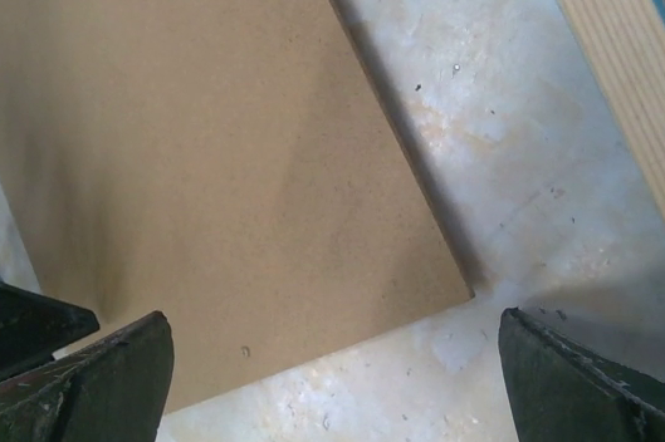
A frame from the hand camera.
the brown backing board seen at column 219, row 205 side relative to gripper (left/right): left
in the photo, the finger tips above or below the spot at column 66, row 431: above
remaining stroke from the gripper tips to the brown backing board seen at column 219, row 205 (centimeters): 7.5
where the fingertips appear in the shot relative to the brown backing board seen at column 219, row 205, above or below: below
